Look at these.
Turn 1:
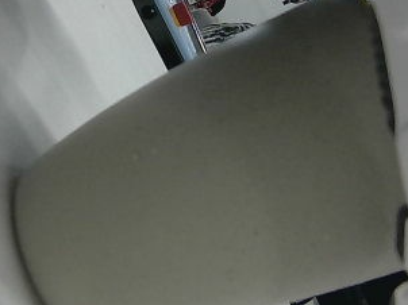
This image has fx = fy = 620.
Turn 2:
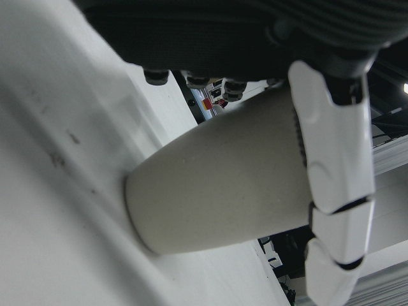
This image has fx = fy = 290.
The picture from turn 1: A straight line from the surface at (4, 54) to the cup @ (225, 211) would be 4.2 in long.
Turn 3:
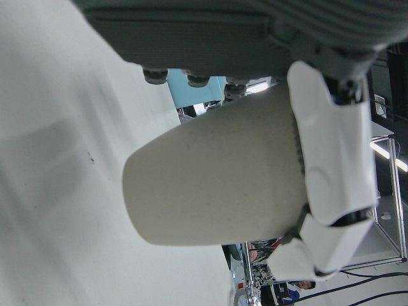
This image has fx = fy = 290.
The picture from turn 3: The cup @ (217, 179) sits 4.4 in from the camera.
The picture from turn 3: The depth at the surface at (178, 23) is 3.1 in.
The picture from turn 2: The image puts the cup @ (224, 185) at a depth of 5.1 in.
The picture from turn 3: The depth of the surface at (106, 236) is 9.0 in.
